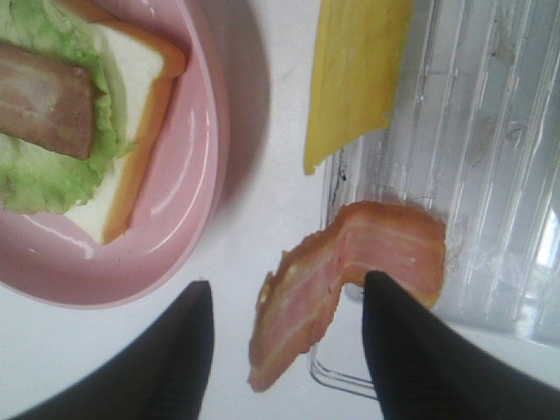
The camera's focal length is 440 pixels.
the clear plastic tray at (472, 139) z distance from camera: 177 mm
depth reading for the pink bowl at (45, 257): 252 mm
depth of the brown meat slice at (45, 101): 191 mm
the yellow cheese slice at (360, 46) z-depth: 130 mm
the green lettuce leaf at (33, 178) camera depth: 215 mm
